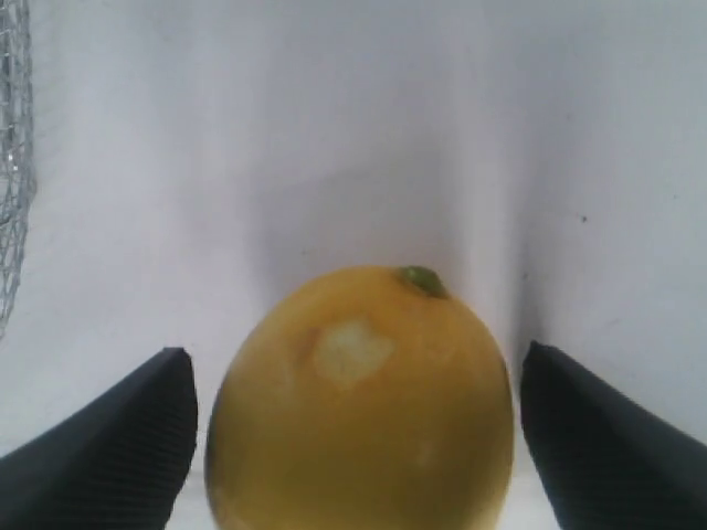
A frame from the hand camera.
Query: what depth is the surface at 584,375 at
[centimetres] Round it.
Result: ~10 cm
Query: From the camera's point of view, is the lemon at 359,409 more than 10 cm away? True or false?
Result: false
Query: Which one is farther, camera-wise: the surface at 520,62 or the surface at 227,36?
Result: the surface at 227,36
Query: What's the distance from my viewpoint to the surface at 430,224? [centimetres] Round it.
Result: ~13 cm
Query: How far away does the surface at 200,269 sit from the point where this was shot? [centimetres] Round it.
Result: ~15 cm
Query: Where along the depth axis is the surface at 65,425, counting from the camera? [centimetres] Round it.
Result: ~8 cm
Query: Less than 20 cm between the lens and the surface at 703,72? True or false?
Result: true
